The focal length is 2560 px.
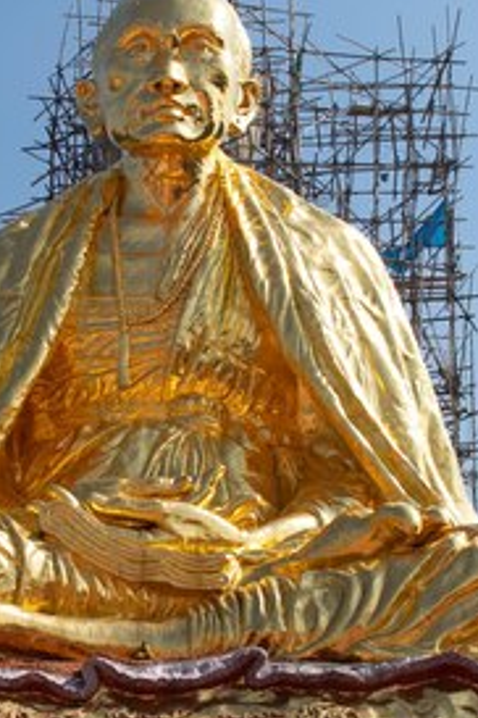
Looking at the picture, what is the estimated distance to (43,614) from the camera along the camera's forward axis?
35.5ft

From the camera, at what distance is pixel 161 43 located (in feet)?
41.5

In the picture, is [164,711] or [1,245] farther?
[1,245]

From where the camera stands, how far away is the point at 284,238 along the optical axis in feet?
41.3

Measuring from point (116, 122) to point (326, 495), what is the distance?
7.34ft

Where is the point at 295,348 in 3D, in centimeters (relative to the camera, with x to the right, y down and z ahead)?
(27, -5, 1205)

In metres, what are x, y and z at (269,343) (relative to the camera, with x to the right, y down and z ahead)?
(0.14, -0.08, 12.25)

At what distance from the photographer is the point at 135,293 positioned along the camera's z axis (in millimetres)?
12387

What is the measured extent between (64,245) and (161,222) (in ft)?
1.63

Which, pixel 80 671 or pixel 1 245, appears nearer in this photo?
pixel 80 671

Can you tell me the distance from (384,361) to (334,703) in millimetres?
2535

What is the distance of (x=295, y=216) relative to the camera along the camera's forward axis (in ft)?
42.2

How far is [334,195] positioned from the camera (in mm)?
25959

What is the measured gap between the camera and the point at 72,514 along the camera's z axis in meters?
11.1

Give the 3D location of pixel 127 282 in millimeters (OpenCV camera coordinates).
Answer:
(-543, -371, 12441)

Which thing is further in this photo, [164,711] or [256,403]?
[256,403]

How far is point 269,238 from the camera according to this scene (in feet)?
41.2

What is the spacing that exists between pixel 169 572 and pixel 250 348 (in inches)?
68.9

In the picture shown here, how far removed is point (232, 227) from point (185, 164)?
0.40 metres

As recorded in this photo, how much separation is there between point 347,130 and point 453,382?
2.86 meters

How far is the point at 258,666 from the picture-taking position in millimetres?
10287
